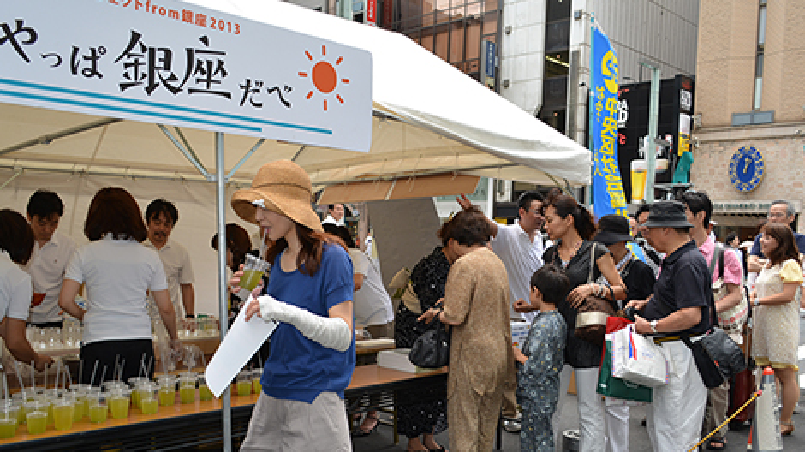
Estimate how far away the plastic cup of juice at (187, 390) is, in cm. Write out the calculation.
Endpoints: (189, 374), (188, 403)
Real span ~ 15.2 cm
Apparent span = sqrt((189 - 188)**2 + (403 - 374)**2) = 29 px
Focal length ~ 610 px
Depth = focal length * real span / apparent span = 610 * 15.2 / 29 = 319.7 cm
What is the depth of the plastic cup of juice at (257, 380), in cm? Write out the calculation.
Endpoints: (257, 368), (256, 394)
Real span ~ 14.4 cm
Apparent span = sqrt((257 - 256)**2 + (394 - 368)**2) = 26 px
Depth = focal length * real span / apparent span = 610 * 14.4 / 26 = 337.8 cm
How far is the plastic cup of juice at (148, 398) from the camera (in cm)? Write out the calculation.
Endpoints: (146, 383), (150, 414)
Real span ~ 15.1 cm
Apparent span = sqrt((150 - 146)**2 + (414 - 383)**2) = 31 px
Depth = focal length * real span / apparent span = 610 * 15.1 / 31 = 297.1 cm
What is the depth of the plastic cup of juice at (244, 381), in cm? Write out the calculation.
Endpoints: (243, 369), (244, 395)
Real span ~ 14.2 cm
Apparent span = sqrt((244 - 243)**2 + (395 - 369)**2) = 26 px
Depth = focal length * real span / apparent span = 610 * 14.2 / 26 = 333.2 cm
